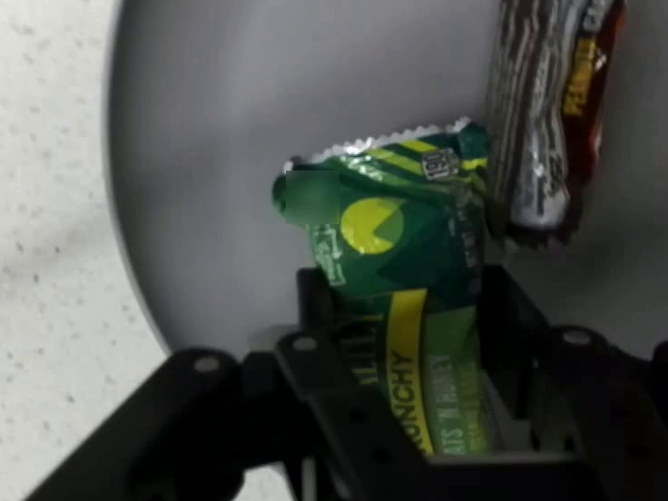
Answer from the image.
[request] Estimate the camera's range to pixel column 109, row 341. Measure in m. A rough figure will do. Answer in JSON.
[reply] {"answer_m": 0.22}
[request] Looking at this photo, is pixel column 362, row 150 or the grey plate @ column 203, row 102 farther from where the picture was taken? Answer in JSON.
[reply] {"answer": "grey plate @ column 203, row 102"}
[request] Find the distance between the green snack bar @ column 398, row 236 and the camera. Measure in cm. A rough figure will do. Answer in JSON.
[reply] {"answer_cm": 16}
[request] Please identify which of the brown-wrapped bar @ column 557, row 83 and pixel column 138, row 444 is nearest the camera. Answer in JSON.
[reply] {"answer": "pixel column 138, row 444"}
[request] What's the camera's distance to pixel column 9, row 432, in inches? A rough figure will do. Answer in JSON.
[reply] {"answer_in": 9}
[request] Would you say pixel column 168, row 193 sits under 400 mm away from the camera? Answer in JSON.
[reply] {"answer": true}
